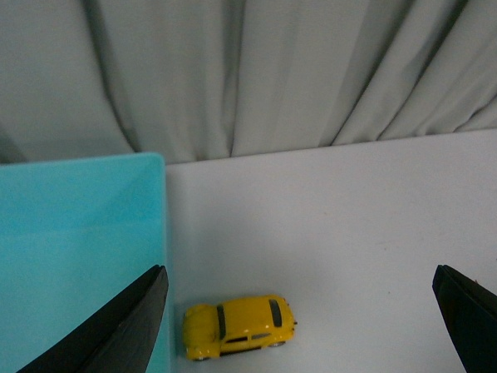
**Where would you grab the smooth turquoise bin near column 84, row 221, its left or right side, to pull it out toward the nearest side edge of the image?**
left

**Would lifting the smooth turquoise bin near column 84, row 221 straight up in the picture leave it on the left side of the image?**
yes

